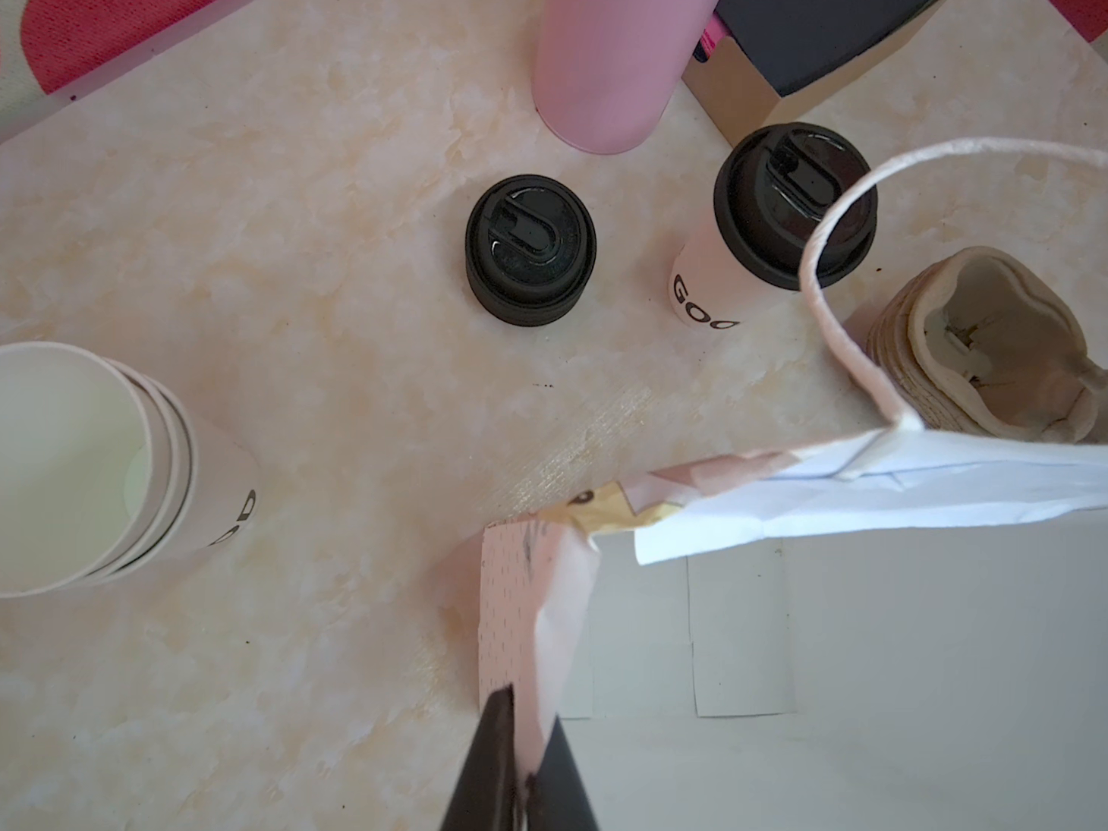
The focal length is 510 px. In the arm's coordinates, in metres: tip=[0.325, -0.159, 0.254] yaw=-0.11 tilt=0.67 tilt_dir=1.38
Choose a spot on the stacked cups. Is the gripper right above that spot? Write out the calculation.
Stacked cups: pixel (23, 465)
Spot straight below the gripper: (488, 587)
Error right in the image ~ -0.206 m
Error up in the image ~ 0.060 m
Image right, in the arm's axes = (cos(yaw), sin(yaw)) = (cos(-0.11), sin(-0.11)) = (0.994, -0.110)
Image up, in the arm's axes = (-sin(yaw), cos(yaw)) = (0.110, 0.994)
Move = error right * image right + error up * image up = -0.206 * (0.994, -0.110) + 0.060 * (0.110, 0.994) = (-0.198, 0.082) m
Goal = tip + move = (0.325, -0.159) + (-0.198, 0.082) = (0.127, -0.077) m
Distance to move = sqrt((-0.198)**2 + 0.082**2) = 0.214 m
Lined up (within 0.02 m)? 0.214 >= 0.02, so no
